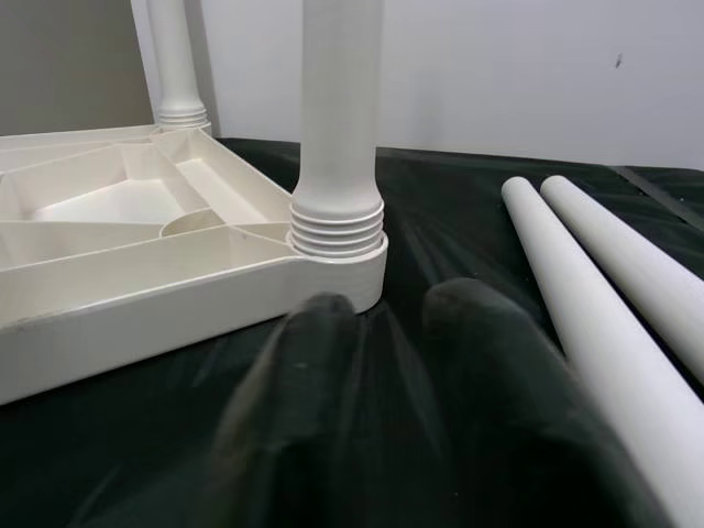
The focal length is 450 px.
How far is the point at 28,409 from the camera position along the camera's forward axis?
175 mm

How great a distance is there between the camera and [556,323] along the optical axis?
217mm

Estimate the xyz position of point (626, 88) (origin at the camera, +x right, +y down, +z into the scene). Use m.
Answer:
(0.307, -0.189, 0.491)

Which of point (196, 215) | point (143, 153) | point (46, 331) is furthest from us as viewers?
point (143, 153)

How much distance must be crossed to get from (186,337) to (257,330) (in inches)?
1.34

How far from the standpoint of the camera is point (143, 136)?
18.48 inches

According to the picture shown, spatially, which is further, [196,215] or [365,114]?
[196,215]

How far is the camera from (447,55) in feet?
1.682

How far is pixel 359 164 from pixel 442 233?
13.4cm

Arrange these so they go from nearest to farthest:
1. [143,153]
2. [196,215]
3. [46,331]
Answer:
1. [46,331]
2. [196,215]
3. [143,153]

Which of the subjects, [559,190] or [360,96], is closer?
[360,96]

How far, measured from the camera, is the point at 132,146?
1.354 feet

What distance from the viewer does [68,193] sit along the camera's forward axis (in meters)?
0.375

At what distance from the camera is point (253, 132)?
0.552 meters

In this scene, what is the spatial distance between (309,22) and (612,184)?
1.368 ft

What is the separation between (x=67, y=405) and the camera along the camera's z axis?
17.8 centimetres

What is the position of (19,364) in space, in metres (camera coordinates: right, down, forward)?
(-0.131, 0.042, 0.174)

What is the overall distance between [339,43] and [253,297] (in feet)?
0.398

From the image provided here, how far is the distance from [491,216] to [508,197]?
0.021 metres

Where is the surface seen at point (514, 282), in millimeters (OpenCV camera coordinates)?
(81, 12, 220)

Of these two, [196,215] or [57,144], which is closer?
[196,215]

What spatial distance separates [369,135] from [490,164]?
34.4cm

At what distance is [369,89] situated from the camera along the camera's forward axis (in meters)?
0.195
